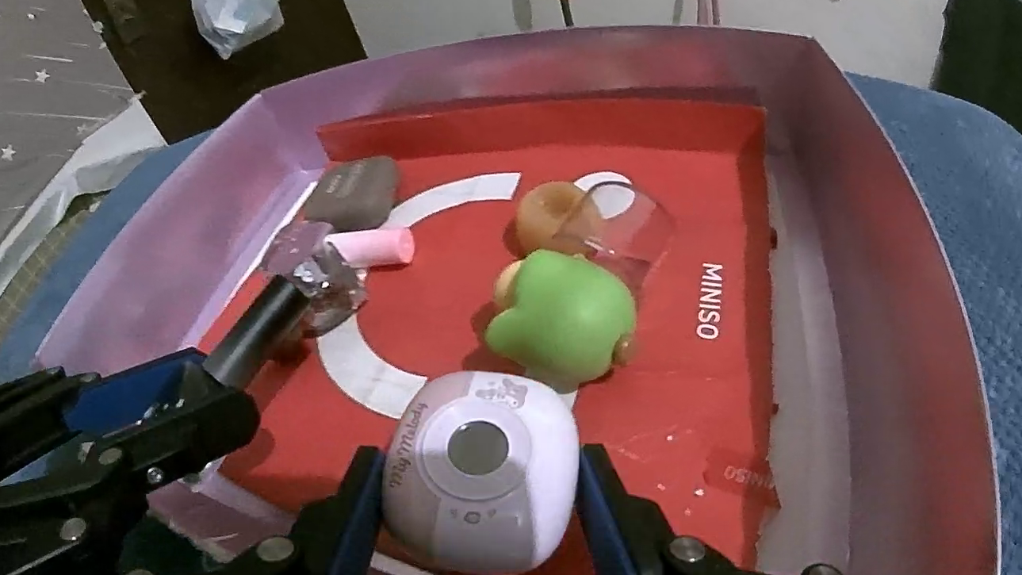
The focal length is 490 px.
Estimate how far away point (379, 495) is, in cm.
10.9
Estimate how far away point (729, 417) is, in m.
0.135
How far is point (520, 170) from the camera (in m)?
0.238
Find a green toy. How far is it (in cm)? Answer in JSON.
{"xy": [567, 322], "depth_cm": 13.9}
